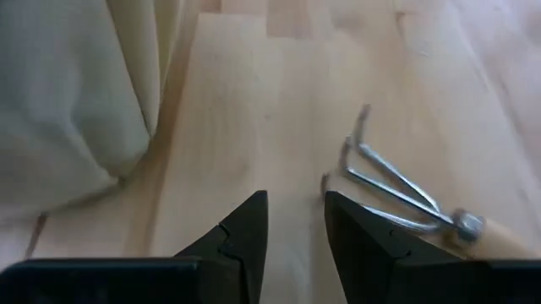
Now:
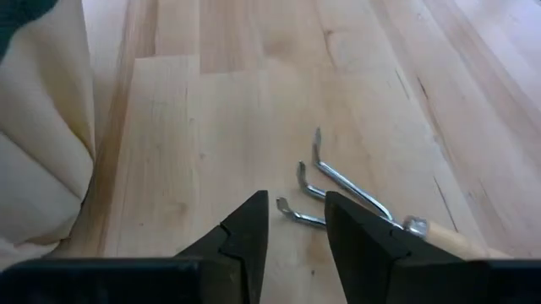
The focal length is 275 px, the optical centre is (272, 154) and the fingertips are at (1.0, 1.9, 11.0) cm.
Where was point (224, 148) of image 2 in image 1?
[287, 111]
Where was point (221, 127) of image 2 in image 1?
[285, 91]
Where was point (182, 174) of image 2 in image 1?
[244, 131]
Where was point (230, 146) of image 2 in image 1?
[293, 110]
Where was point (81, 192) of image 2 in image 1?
[151, 130]
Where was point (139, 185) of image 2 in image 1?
[199, 134]
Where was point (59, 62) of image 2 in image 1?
out of view
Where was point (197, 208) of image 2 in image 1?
[257, 167]
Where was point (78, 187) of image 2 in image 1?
[150, 123]
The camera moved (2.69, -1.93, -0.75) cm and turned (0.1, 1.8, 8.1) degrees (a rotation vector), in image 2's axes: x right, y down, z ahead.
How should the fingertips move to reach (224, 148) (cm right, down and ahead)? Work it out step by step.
Match in image 1: (287, 111)
Lens distortion: small
Without the rotation = (287, 111) rotated by (-0.1, -1.8, -8.1) degrees = (272, 110)
Parallax in x = 272 - 224 = 48 px
Pixels from centre = 272 - 272 = 0 px
Depth = (focal length * move right - pixels from centre * move ahead) / parallax = (275 * 2.69 - 0 * (-0.75)) / 48 = (739.75 - 0) / 48 = 739.75 / 48 = 15.4 cm
Right of the camera = (x - centre x) * depth / focal length = (224 - 272) * 15.4 / 275 = -2.7 cm
Down from the camera = (y - centre y) * depth / focal length = (148 - 154) * 15.4 / 275 = -0.3 cm
From the fingertips = (right, down, depth) - fingertips = (-2.7, -0.3, 15.4) - (1.0, 1.9, 11.0) = (-3.7, -2.2, 4.4) cm
Between the fingers? no
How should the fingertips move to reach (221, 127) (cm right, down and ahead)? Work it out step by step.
Match in image 1: (285, 91)
Lens distortion: small
Without the rotation = (285, 91) rotated by (-0.1, -1.8, -8.1) degrees = (267, 91)
Parallax in x = 267 - 221 = 46 px
Pixels from centre = 267 - 272 = -5 px
Depth = (focal length * move right - pixels from centre * move ahead) / parallax = (275 * 2.69 - (-5) * (-0.75)) / 46 = (739.75 - 3.75) / 46 = 736 / 46 = 16.0 cm
Right of the camera = (x - centre x) * depth / focal length = (221 - 272) * 16.0 / 275 = -3.0 cm
Down from the camera = (y - centre y) * depth / focal length = (127 - 154) * 16.0 / 275 = -1.6 cm
From the fingertips = (right, down, depth) - fingertips = (-3.0, -1.6, 16.0) - (1.0, 1.9, 11.0) = (-4.0, -3.5, 5.0) cm
Between the fingers? no
